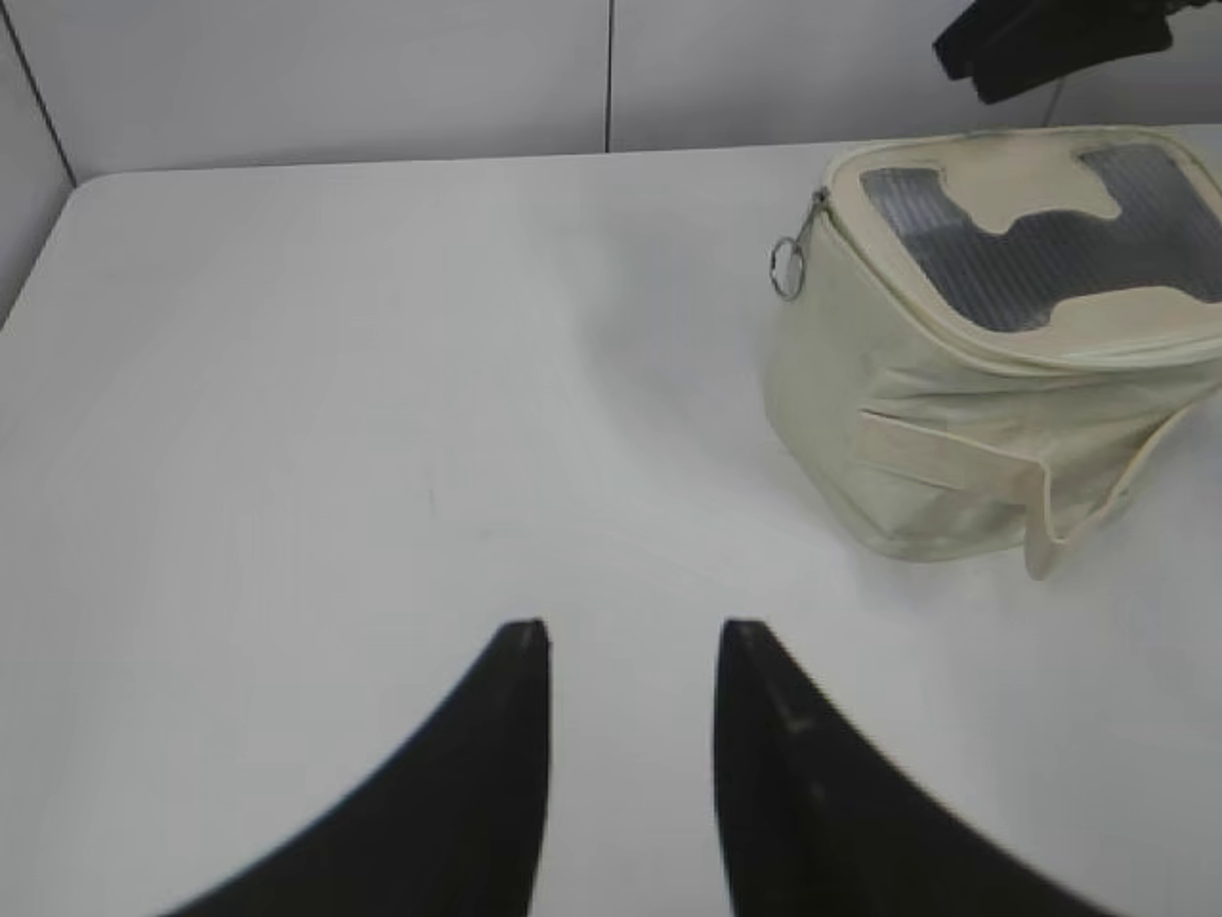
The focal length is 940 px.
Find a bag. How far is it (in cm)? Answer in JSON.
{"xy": [1003, 316], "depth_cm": 35.4}
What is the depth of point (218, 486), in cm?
46.0
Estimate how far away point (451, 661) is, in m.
0.394
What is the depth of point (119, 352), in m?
0.528
